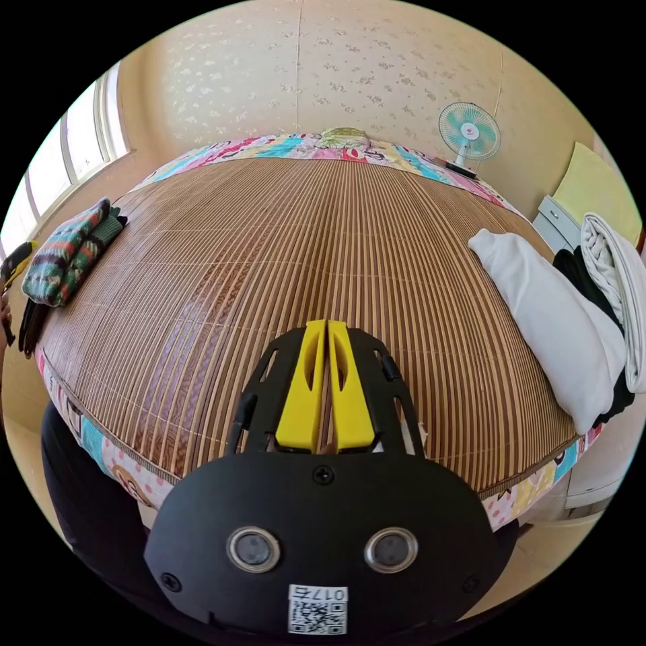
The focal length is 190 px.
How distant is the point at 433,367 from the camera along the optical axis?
16.5cm

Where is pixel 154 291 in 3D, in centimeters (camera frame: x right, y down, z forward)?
(-22.4, -5.1, 18.8)

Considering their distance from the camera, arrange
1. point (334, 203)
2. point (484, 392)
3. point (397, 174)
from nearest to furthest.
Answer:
point (484, 392) < point (334, 203) < point (397, 174)

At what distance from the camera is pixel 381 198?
0.355 m

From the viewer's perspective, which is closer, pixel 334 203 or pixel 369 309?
pixel 369 309

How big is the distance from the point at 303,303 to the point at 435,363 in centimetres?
14.6

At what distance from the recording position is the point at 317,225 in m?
0.271

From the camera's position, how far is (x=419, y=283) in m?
0.222

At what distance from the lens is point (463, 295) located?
0.728 ft

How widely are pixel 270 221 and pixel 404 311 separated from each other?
0.821 ft

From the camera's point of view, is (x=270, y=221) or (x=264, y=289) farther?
(x=270, y=221)

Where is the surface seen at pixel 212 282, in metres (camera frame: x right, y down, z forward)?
(-0.131, -0.056, 0.198)

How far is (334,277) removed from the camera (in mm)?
215

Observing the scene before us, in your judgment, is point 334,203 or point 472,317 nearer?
point 472,317

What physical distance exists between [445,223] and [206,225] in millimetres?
482

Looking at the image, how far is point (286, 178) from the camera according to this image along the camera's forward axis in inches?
15.77

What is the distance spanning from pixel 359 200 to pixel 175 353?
1.349 feet

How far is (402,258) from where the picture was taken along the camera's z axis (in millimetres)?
244

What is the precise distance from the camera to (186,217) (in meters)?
0.291

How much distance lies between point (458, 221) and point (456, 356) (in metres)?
0.387

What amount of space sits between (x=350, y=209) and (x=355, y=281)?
0.194m

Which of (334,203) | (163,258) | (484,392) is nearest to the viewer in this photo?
(484,392)

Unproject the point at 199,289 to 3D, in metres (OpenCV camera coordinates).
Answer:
(-0.146, -0.048, 0.192)
